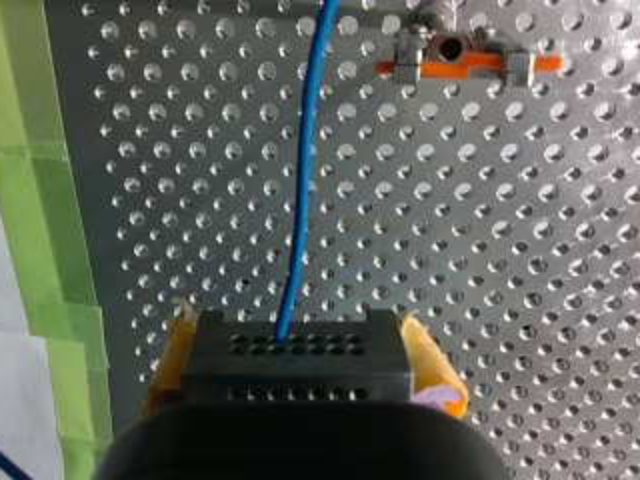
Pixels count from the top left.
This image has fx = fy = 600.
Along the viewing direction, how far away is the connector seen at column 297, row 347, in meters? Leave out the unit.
0.113

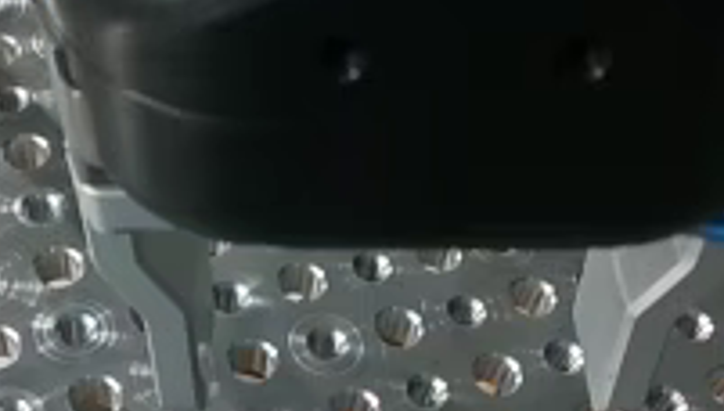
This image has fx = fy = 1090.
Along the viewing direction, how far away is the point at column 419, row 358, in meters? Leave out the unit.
0.199

